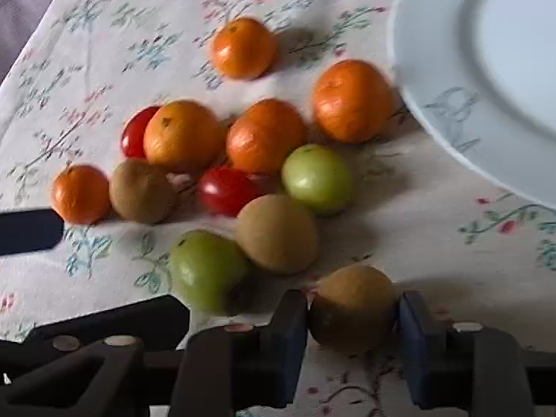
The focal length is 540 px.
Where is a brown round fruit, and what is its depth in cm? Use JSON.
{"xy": [352, 306], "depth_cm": 13.7}
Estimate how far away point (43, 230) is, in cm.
19.6
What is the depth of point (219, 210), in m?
0.212
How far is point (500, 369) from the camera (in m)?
0.081
